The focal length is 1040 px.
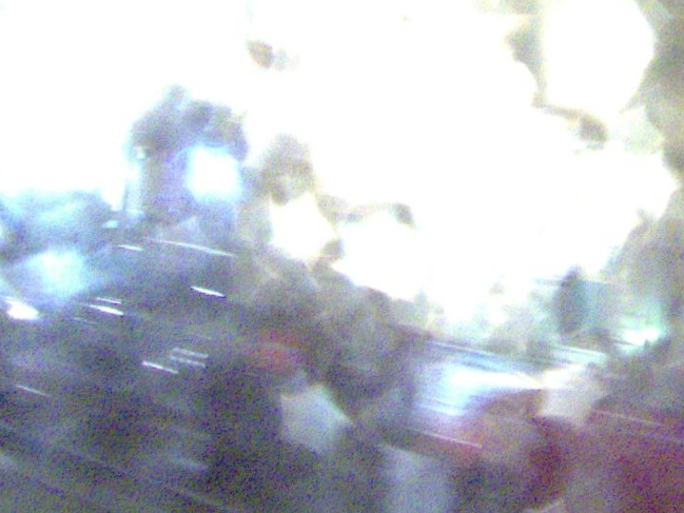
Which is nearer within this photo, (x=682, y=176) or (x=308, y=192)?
(x=682, y=176)

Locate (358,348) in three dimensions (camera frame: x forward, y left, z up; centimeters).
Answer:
(666, -13, -55)

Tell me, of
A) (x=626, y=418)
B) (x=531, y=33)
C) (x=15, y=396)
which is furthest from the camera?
(x=531, y=33)

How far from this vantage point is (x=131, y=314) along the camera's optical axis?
745cm

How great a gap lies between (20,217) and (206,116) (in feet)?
15.6

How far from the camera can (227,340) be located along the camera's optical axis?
21.8 ft

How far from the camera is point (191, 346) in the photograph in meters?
6.81

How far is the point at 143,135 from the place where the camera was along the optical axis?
18945 millimetres

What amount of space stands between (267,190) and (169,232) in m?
2.92

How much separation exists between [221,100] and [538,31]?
7.08m

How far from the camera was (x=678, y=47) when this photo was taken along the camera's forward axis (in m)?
11.1

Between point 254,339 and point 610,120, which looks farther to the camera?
point 610,120

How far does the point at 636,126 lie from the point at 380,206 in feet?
14.4

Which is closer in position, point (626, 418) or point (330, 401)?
point (626, 418)

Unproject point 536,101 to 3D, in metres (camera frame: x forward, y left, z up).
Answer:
(12.44, -2.36, 1.82)

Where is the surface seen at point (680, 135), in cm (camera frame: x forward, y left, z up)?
(1122, -379, 132)

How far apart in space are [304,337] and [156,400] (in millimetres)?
1140

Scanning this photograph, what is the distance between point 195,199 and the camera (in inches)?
740

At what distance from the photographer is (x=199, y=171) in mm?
18815

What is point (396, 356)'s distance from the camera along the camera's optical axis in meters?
6.81

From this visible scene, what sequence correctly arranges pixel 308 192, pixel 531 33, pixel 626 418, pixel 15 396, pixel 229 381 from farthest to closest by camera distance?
pixel 308 192
pixel 531 33
pixel 15 396
pixel 229 381
pixel 626 418

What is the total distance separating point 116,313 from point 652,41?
6.87 meters

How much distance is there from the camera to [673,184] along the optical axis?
11.2 meters
